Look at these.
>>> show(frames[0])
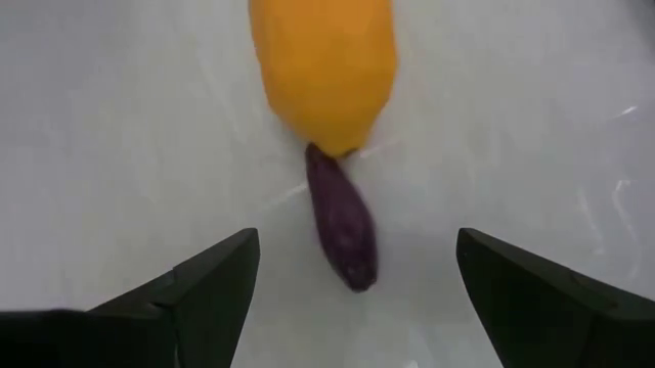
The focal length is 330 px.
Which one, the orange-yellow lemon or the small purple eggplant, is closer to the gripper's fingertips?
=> the small purple eggplant
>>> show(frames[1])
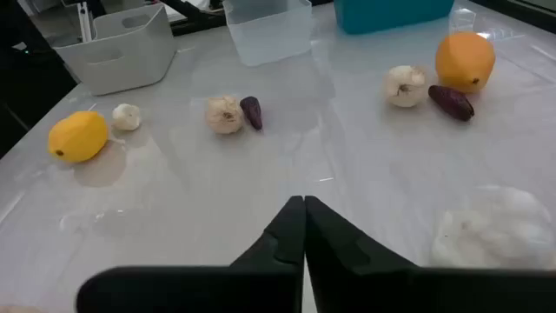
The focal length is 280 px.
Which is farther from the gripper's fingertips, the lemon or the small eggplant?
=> the lemon
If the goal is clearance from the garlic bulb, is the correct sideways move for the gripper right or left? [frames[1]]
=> left
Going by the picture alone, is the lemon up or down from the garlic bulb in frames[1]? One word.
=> down
